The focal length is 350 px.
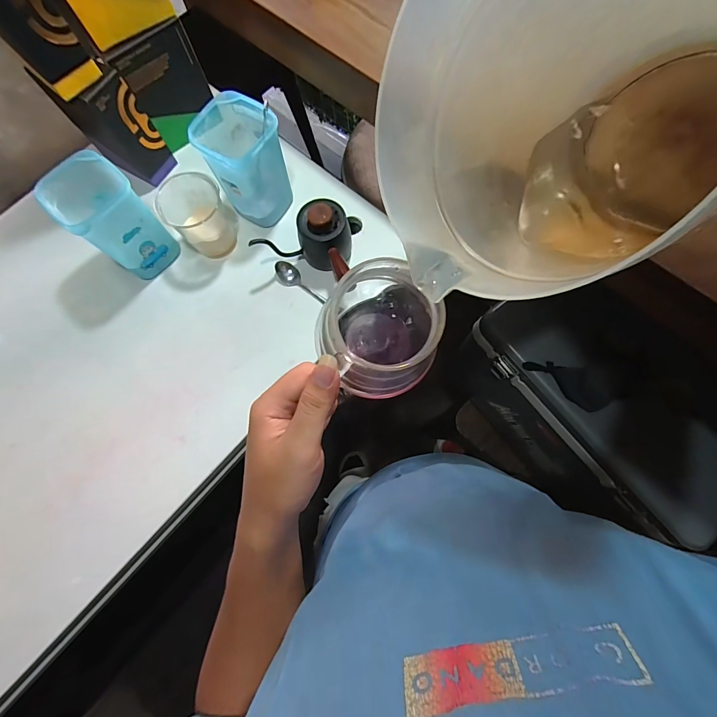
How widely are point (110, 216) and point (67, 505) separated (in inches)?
28.33

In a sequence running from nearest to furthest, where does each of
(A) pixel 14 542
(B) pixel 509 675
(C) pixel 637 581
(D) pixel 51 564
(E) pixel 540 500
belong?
1. (B) pixel 509 675
2. (C) pixel 637 581
3. (E) pixel 540 500
4. (A) pixel 14 542
5. (D) pixel 51 564

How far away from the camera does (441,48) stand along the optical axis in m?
0.189

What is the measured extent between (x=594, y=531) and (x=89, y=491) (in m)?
1.039

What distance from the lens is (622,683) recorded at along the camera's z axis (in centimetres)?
14.7

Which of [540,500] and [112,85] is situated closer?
[540,500]

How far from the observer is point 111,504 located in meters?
0.909

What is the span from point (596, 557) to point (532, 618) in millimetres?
64

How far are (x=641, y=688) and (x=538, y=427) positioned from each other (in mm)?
622

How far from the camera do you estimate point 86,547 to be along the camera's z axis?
2.789ft

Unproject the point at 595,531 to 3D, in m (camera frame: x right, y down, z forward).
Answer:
(0.165, 0.120, 0.247)

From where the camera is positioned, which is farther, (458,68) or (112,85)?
(112,85)

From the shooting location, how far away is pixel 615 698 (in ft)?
0.465

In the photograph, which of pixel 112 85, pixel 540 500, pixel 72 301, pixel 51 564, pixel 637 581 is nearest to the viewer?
pixel 637 581

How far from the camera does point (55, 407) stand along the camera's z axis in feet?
2.542

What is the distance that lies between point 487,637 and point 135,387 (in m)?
1.017

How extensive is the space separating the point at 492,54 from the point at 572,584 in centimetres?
30.0

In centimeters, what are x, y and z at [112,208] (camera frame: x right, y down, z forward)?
(-30.9, -18.8, 44.5)

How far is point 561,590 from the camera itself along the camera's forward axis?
192 mm

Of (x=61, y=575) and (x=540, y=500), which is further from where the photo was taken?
(x=61, y=575)

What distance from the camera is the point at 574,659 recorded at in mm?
158

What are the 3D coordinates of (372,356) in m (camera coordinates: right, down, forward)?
(0.013, -0.002, 0.323)

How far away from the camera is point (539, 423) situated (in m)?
0.696
